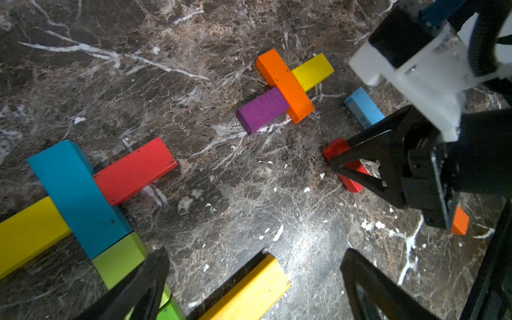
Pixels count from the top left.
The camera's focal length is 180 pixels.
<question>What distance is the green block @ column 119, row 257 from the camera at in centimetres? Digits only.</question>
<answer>14.3</answer>
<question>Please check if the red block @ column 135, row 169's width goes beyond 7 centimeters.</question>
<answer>No.</answer>
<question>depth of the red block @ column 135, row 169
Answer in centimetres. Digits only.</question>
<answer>15.8</answer>
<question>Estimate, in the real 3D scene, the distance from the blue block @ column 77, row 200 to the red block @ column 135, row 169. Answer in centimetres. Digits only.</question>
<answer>4.5</answer>
